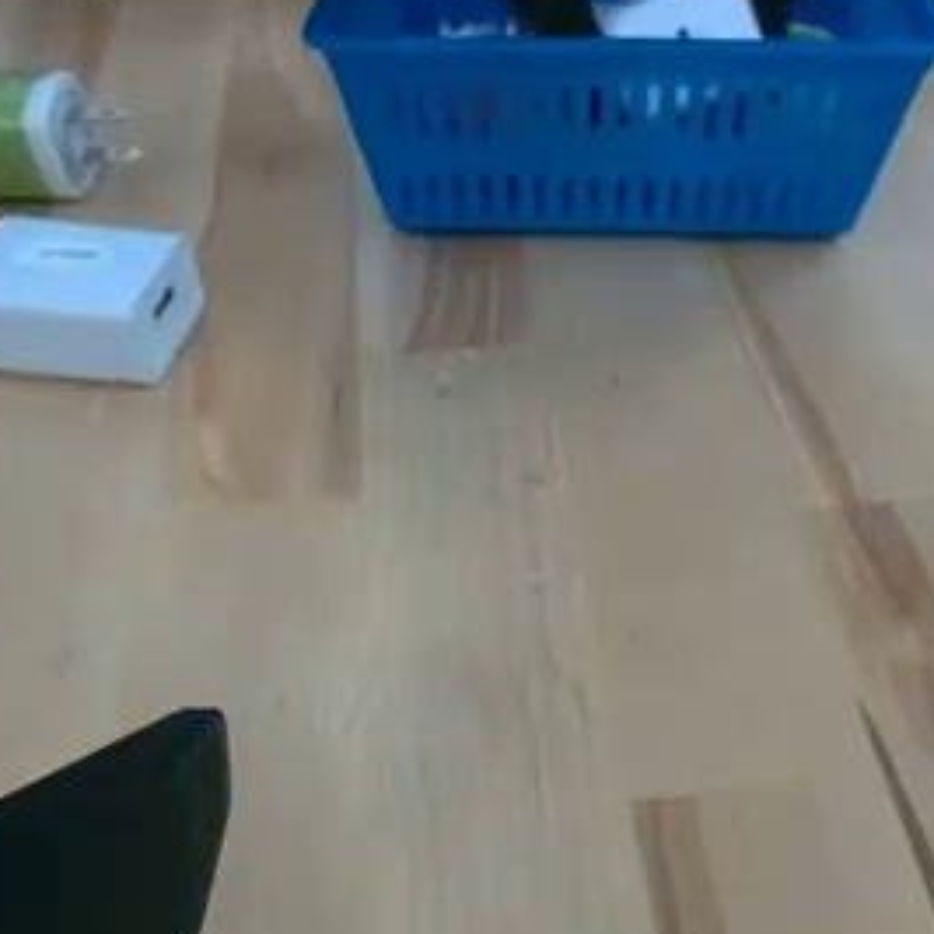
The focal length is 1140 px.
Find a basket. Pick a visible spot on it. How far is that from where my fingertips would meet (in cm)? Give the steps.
Where the fingertips would meet: at (667, 765), depth ≈ 10.9 cm
Basket: at (550, 138), depth ≈ 27.5 cm
Forward = object depth − fingertip depth = 27.5 − 10.9 = 16.6 cm
Right of the fingertips ≈ -1.2 cm
Down from the fingertips ≈ -12.3 cm
Straight-line distance = √(forward² + right² + down²) = √(16.6² + (-1.2)² + (-12.3)²) = 20.7 cm
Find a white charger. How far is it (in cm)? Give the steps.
Location: (68, 299)
Edge pixels: (63, 374), (78, 224)
Apparent span = √((78 − 63)² + (374 − 224)²) = 151 px
Real span ≈ 3.7 cm
Distance from the camera = focal length × real span / apparent span = 1140 × 3.7 / 151 = 27.9 cm
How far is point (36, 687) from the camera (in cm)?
20.9
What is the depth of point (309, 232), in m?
0.314
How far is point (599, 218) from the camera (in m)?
0.294
